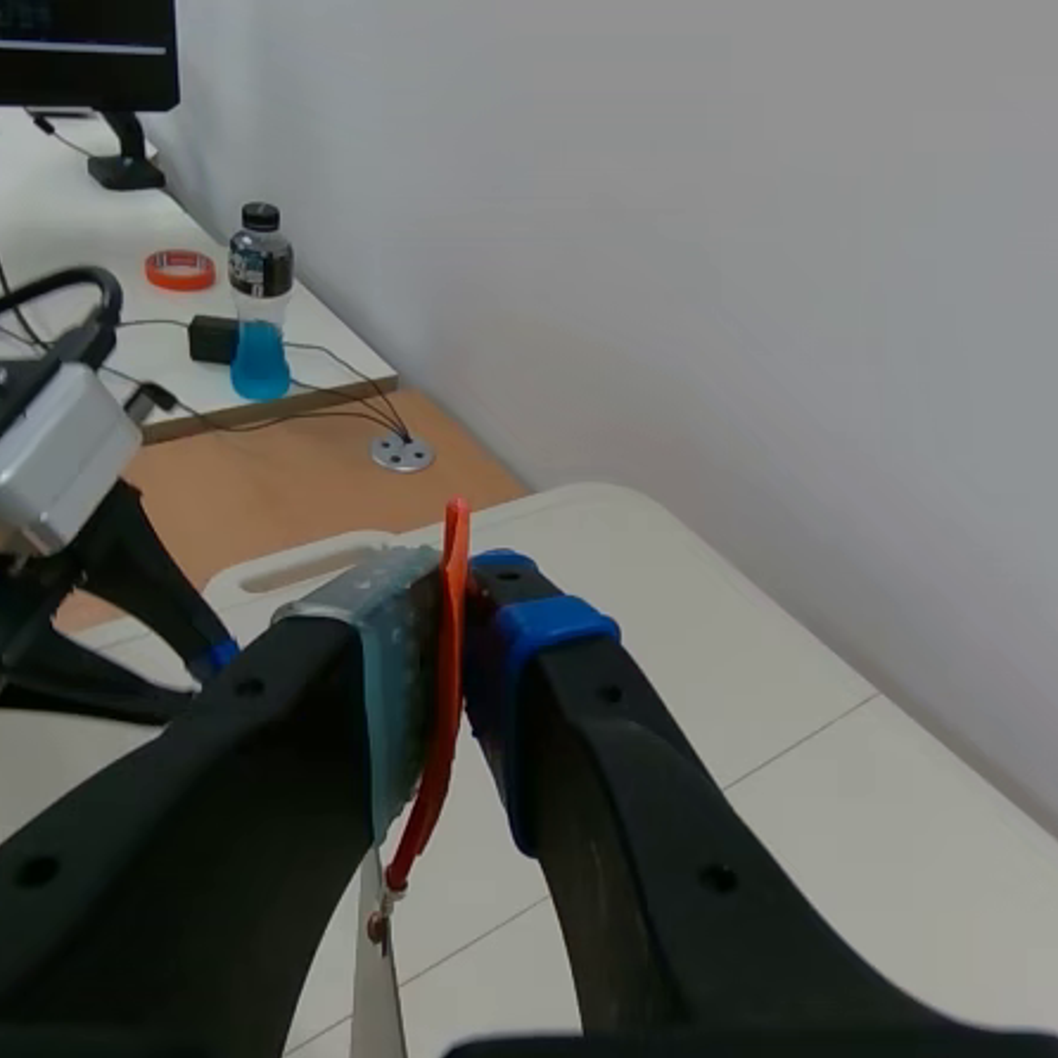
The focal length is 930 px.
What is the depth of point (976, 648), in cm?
70.2
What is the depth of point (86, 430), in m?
0.228
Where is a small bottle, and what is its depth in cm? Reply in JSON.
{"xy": [262, 262], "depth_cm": 98.7}
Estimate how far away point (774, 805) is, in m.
0.531
